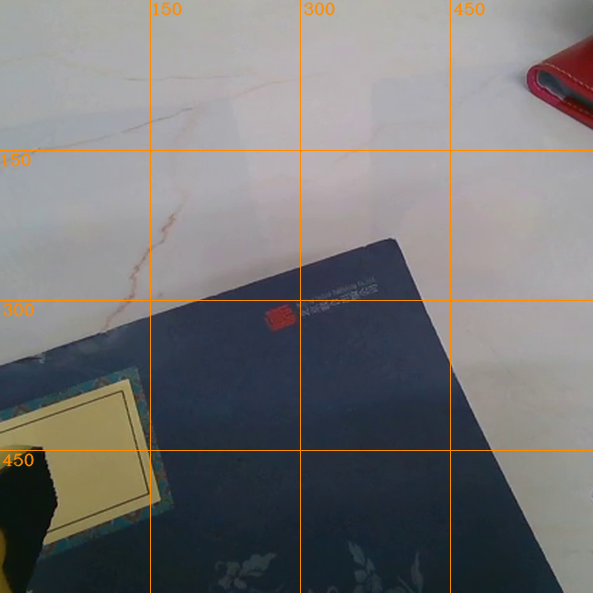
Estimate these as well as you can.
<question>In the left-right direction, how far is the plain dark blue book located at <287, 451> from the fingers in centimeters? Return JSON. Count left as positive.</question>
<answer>{"left_cm": 0.8}</answer>
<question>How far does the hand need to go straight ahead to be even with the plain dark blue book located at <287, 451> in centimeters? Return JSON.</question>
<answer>{"value_cm": 2.7}</answer>
